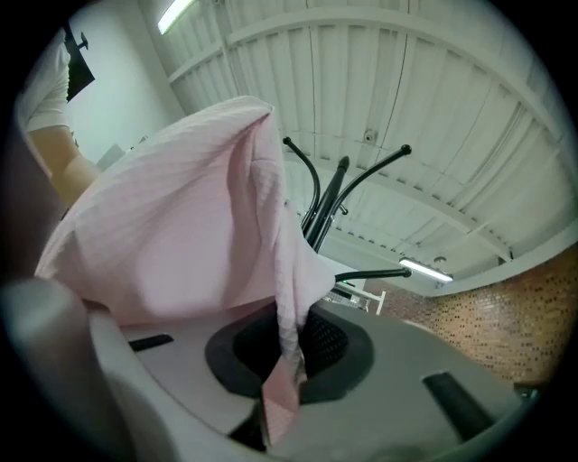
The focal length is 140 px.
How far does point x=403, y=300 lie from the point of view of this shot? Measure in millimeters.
That's 3255 mm.
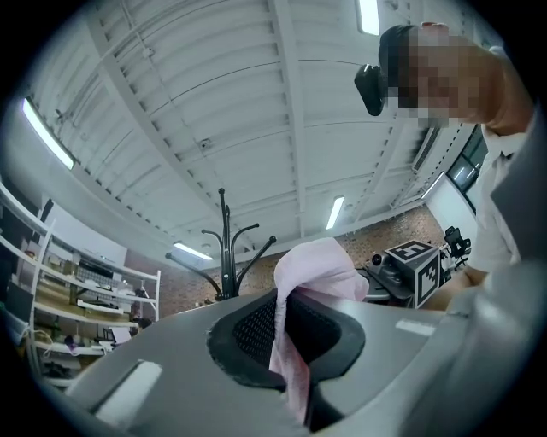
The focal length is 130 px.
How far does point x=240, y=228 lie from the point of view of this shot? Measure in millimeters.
That's 2858 mm.
